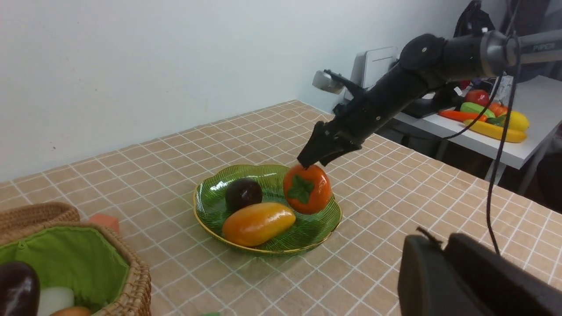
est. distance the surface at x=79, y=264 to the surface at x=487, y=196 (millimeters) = 793
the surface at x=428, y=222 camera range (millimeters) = 767
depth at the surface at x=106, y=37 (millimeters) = 713
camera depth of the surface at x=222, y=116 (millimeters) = 1009
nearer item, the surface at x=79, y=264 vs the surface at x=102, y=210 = surface at x=79, y=264
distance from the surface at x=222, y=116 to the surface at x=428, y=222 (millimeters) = 548
